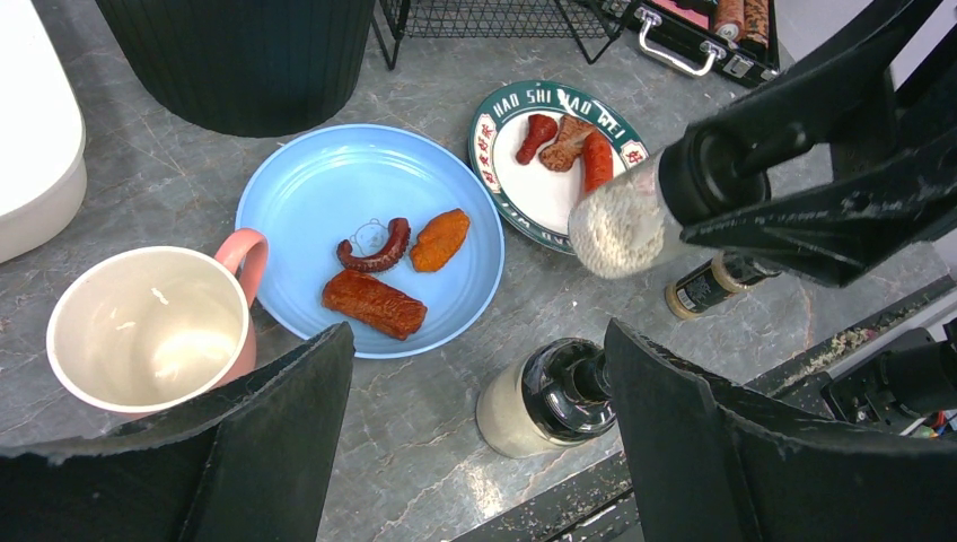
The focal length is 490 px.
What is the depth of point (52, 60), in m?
0.285
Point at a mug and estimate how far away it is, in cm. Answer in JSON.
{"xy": [150, 333], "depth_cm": 28.3}
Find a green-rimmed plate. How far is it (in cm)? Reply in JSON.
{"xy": [536, 192], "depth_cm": 46.1}
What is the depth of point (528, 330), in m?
0.405
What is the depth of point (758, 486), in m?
0.066
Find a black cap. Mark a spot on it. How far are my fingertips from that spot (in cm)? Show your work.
Where the fingertips would meet: pixel (479, 333), depth ≈ 14.9 cm
Black cap: pixel (705, 191), depth ≈ 24.3 cm
Forward = object depth − fingertip depth = 24.3 − 14.9 = 9.4 cm
Right of the fingertips ≈ 11.2 cm
Down from the fingertips ≈ -5.9 cm
Straight-line distance = √(forward² + right² + down²) = √(9.4² + 11.2² + (-5.9)²) = 15.8 cm
